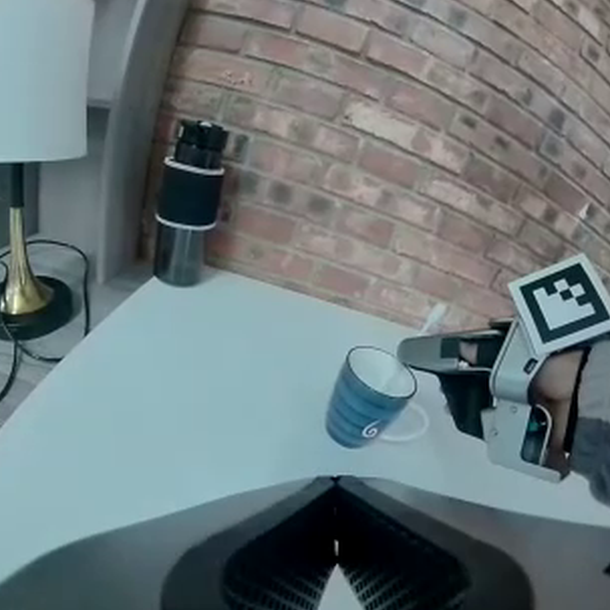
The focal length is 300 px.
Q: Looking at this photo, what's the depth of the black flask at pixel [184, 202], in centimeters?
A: 37.9 cm
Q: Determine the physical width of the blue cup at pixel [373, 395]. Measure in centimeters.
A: 6.6 cm
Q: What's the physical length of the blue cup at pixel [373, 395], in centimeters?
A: 11.1 cm
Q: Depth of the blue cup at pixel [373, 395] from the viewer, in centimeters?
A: 26.3 cm
